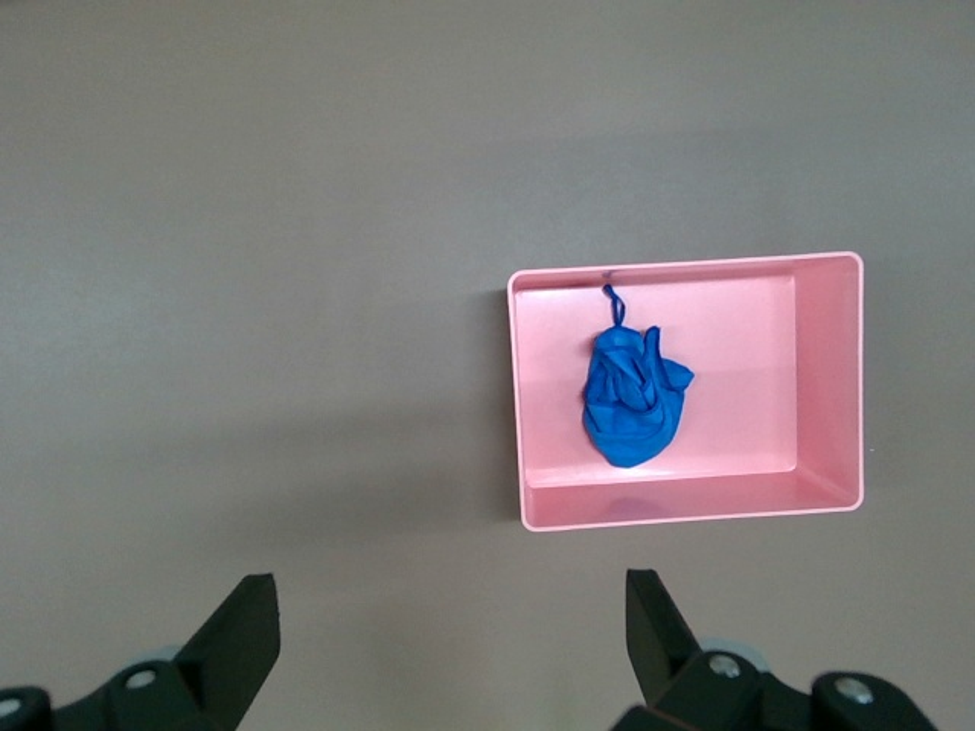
(1) The bright blue cloth wad at pixel (634, 387) sideways from the fingers: how far?
Solution: 15.6cm to the right
(2) What's the z-distance of the bright blue cloth wad at pixel (634, 387) from the camera?
Solution: 58.1cm
